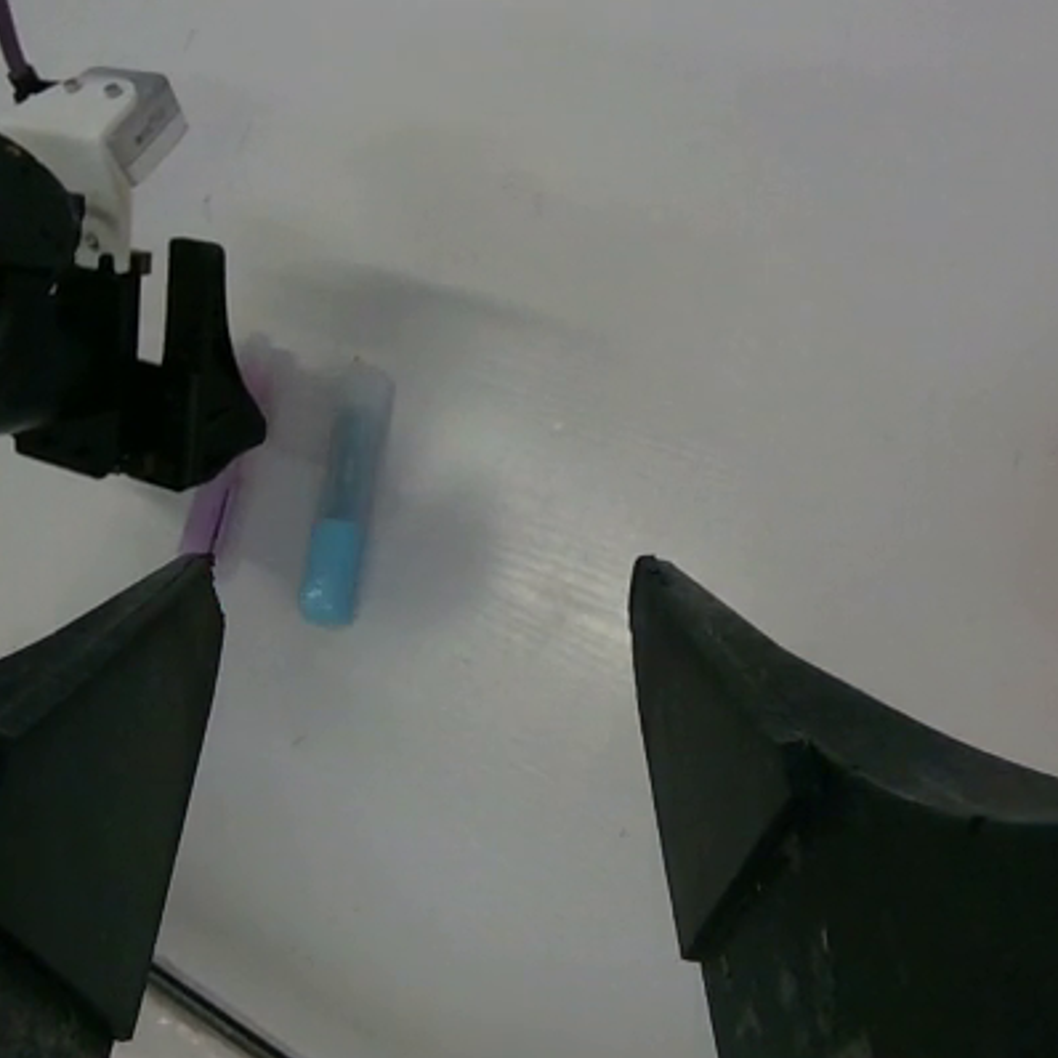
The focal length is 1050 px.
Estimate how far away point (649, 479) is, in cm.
43.5
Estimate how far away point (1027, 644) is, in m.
0.37
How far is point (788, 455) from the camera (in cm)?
41.9
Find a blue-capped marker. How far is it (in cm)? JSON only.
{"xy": [365, 389], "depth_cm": 49.5}
